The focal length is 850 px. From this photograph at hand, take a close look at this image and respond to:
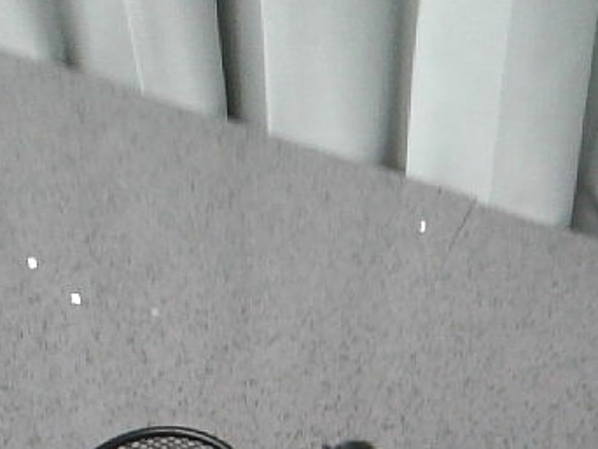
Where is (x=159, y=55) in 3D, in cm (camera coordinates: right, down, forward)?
(-10.7, -13.1, 67.9)

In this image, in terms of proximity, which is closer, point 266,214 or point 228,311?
point 228,311

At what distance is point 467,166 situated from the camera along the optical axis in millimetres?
613

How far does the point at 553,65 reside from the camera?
529 millimetres

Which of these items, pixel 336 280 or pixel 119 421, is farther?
pixel 336 280

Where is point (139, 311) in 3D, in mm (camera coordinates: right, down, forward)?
(-102, 56, 550)

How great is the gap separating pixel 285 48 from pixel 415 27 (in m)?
0.093

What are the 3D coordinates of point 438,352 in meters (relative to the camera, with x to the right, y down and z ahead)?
(0.087, 0.079, 0.526)

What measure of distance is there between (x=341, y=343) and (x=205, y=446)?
174 millimetres

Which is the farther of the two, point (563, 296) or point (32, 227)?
point (32, 227)

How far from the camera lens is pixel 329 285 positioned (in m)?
0.566

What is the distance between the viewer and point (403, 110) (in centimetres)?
64.8

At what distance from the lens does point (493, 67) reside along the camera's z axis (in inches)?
21.47

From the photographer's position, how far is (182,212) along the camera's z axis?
2.027ft

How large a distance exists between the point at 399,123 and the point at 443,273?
138 millimetres

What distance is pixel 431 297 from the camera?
1.832ft

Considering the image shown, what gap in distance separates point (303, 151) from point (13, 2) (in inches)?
10.68

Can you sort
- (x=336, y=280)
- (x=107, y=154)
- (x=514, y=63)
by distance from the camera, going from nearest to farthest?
(x=514, y=63) < (x=336, y=280) < (x=107, y=154)

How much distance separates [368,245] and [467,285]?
7.5 centimetres

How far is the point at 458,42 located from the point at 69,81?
341mm

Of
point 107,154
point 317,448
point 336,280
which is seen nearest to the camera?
point 317,448

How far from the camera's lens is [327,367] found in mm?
518

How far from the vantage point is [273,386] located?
0.507 metres
